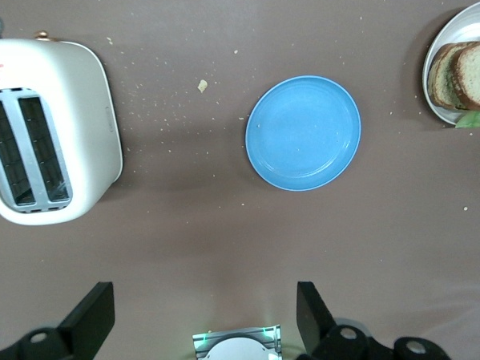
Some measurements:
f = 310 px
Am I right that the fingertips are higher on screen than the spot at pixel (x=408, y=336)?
yes
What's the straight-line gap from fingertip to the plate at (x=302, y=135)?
42.3 centimetres
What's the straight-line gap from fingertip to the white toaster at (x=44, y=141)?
32.9 centimetres
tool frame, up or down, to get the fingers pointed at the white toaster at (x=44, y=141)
up
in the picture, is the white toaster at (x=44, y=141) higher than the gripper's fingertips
yes
